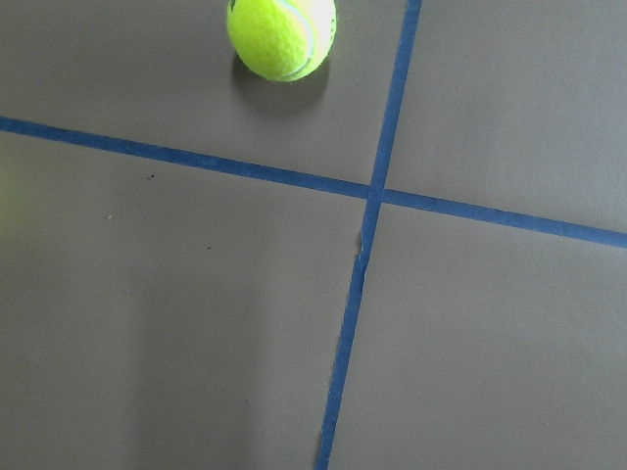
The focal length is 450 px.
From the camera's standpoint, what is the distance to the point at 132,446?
339 mm

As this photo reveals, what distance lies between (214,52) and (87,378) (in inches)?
10.09

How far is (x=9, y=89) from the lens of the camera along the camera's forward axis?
322mm

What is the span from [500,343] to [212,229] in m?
0.226

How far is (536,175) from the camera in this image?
1.057ft

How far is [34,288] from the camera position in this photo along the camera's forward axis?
0.332 m

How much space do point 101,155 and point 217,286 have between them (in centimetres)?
12.6

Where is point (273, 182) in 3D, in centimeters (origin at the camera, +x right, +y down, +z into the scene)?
(-2.9, -3.6, 32.5)

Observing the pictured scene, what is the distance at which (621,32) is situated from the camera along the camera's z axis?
0.315 metres

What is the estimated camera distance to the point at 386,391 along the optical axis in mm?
334

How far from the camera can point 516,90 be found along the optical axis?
1.044ft

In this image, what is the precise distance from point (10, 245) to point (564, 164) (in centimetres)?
40.5

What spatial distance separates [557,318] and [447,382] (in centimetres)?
9.3

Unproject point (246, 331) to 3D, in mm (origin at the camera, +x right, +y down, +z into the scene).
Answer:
(-49, 72, 333)

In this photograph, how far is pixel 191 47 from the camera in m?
0.319

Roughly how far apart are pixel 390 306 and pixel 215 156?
0.549 feet

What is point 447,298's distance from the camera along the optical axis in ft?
1.080

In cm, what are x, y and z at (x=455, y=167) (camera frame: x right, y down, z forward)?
(10.1, -4.7, 32.3)
